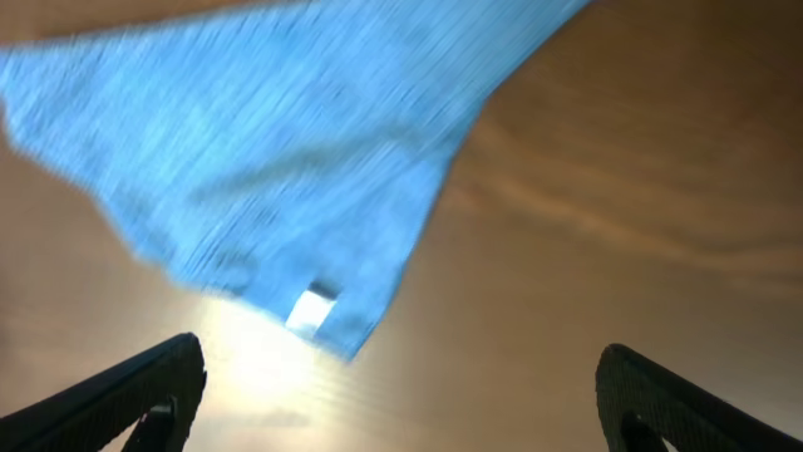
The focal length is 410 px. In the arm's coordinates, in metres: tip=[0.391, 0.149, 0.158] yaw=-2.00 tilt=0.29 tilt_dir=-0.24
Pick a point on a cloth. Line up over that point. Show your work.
Cloth: pixel (255, 127)
Spot straight below the gripper: (414, 241)
Offset right in the picture ~ -0.101 m
Offset up in the picture ~ 0.071 m
Picture right, in the arm's axes = (cos(yaw), sin(yaw)) = (cos(-2.00), sin(-2.00)) = (-0.416, -0.909)
Picture up, in the arm's axes = (-sin(yaw), cos(yaw)) = (0.909, -0.416)
Move = offset right * picture right + offset up * picture up = -0.101 * (-0.416, -0.909) + 0.071 * (0.909, -0.416) = (0.107, 0.062) m
New position = tip + move = (0.391, 0.149) + (0.107, 0.062) = (0.498, 0.211) m
Distance to move = sqrt(0.107**2 + 0.062**2) = 0.124 m
Lined up already (within 0.02 m)? 0.124 >= 0.02, so no
